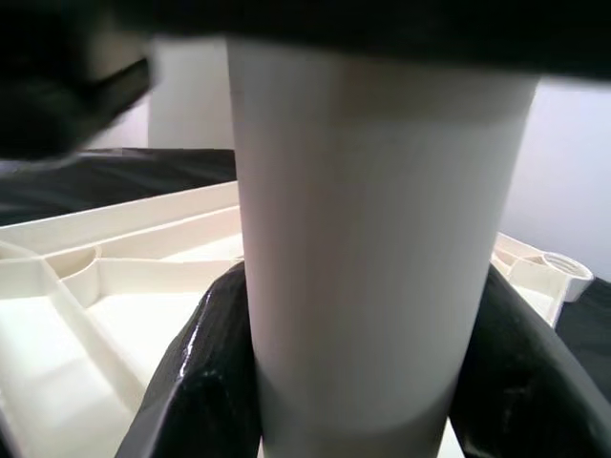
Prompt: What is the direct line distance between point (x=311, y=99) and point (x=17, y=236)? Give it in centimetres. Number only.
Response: 27.8

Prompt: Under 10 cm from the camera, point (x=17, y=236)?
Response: no

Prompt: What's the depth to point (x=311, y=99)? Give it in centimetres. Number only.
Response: 4.7

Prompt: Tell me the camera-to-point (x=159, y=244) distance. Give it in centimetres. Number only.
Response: 31.1

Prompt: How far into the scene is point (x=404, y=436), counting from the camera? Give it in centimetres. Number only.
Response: 6.1

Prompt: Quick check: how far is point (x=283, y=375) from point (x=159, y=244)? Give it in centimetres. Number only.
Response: 27.8

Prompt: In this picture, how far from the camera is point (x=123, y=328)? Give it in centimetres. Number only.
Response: 22.7

